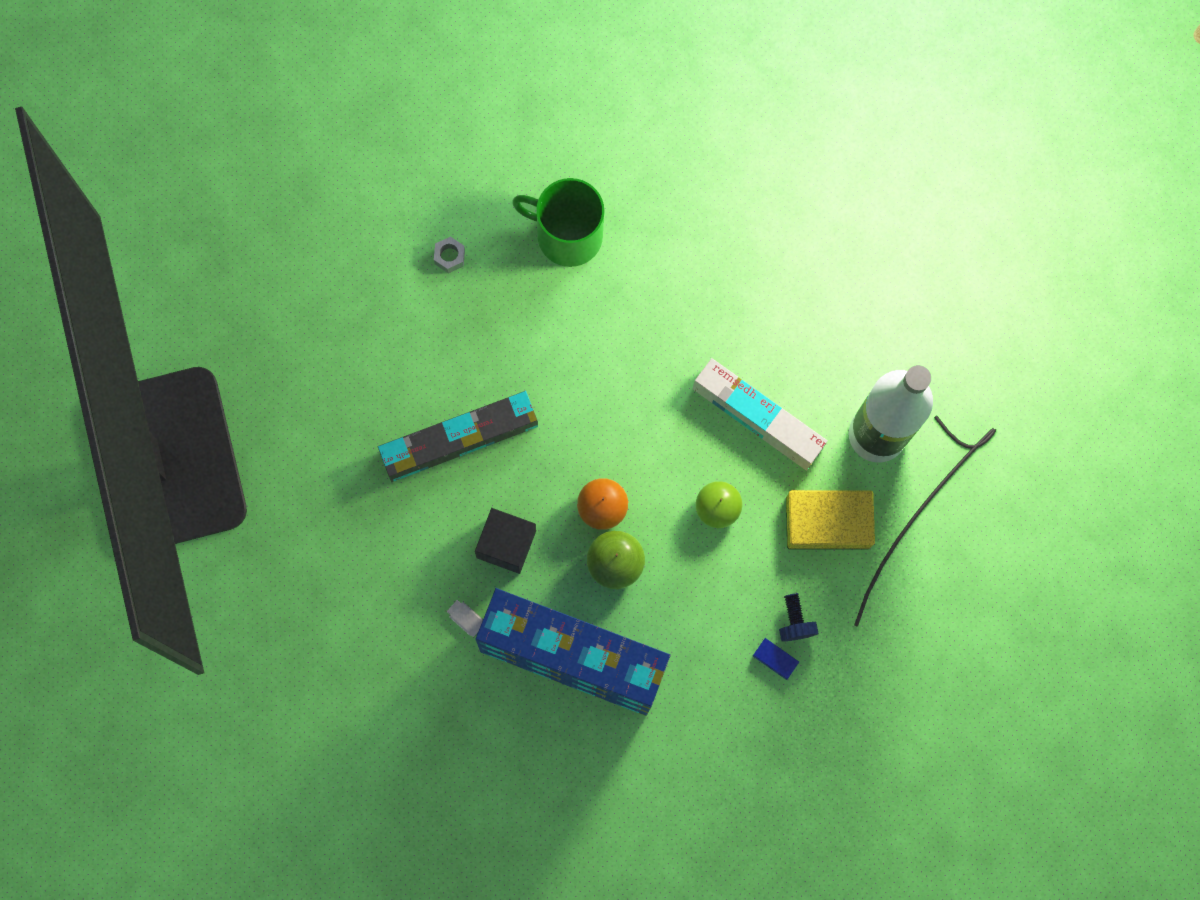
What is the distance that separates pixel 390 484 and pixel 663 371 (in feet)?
1.26

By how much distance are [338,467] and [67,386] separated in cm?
37.0

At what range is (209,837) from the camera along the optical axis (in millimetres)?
2437

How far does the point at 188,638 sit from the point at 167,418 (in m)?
0.36

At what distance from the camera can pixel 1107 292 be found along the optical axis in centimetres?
260.5

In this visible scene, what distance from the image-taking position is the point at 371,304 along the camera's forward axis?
8.476 ft

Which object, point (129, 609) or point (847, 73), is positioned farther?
point (847, 73)

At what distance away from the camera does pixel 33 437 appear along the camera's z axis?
253.8 centimetres

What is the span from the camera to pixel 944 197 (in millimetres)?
2629

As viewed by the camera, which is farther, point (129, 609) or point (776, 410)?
point (776, 410)

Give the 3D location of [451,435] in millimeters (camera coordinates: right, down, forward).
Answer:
(-190, -19, 2509)

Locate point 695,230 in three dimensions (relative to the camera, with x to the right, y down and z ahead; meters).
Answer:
(0.127, -0.292, 2.613)

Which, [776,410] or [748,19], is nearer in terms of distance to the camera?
[776,410]

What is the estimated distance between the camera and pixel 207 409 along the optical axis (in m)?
2.54

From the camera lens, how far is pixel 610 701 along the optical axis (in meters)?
2.47

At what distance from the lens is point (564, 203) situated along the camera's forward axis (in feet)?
8.54

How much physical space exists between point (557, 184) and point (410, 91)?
276mm
